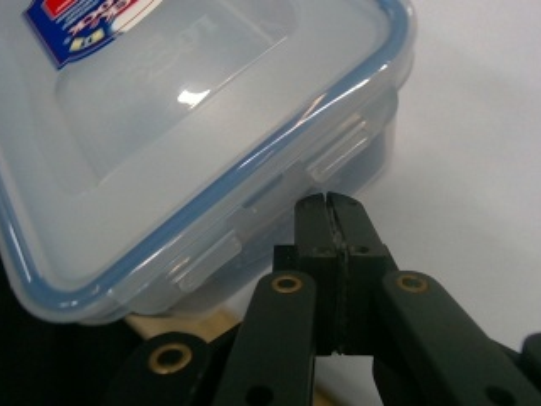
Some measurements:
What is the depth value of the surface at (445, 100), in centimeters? 16.9
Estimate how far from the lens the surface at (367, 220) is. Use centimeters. 9.3
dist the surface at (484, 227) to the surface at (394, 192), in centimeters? 3.9
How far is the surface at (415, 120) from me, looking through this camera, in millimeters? 170
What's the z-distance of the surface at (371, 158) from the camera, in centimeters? 16.8
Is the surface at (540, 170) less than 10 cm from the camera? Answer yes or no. no
